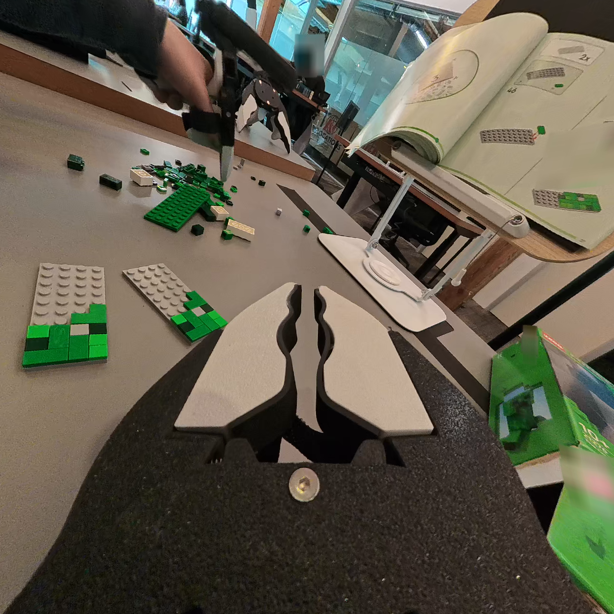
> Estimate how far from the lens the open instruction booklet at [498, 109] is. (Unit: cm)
30.8 centimetres
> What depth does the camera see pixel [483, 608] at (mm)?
37 millimetres
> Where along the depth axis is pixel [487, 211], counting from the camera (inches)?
11.7 inches
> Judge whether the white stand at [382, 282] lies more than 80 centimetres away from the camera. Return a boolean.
False
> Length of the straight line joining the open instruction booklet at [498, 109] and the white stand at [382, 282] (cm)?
24.6 centimetres
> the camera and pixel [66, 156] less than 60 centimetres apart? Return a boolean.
True
